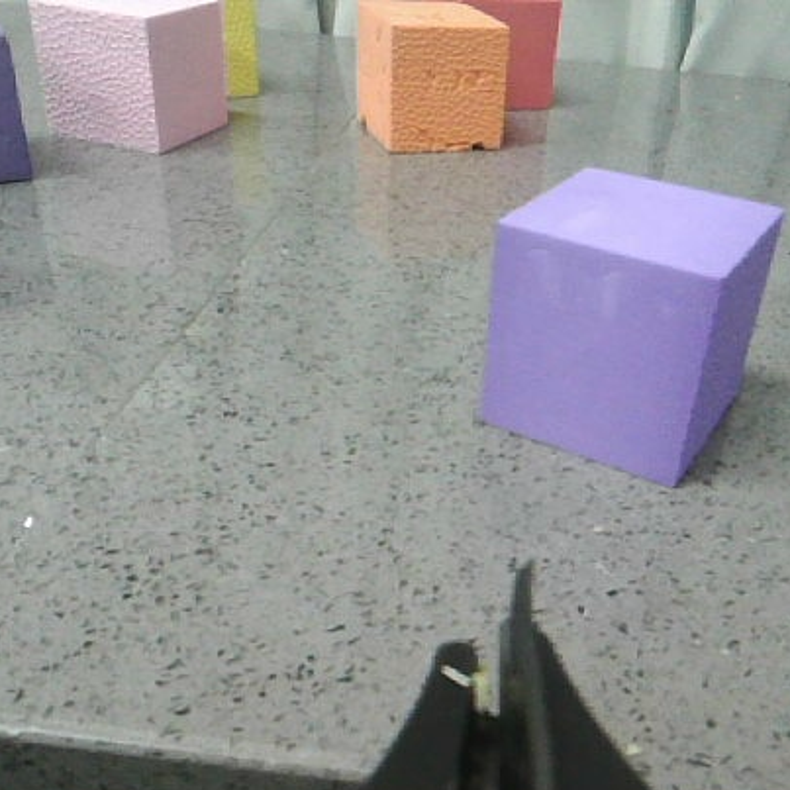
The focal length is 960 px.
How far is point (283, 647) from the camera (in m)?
0.197
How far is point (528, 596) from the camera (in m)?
0.120
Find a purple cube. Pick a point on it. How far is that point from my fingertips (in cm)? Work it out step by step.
Where the fingertips would meet: pixel (502, 712), depth: about 11.7 cm
Purple cube: pixel (626, 320), depth: about 23.8 cm
Ahead = object depth - fingertip depth = 23.8 - 11.7 = 12.1 cm
Right of the fingertips: about 3.4 cm
Down from the fingertips: about -6.3 cm
Straight-line distance = sqrt(ahead^2 + right^2 + down^2) = sqrt(12.1^2 + 3.4^2 + (-6.3)^2) = 14.1 cm
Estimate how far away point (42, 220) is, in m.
0.375
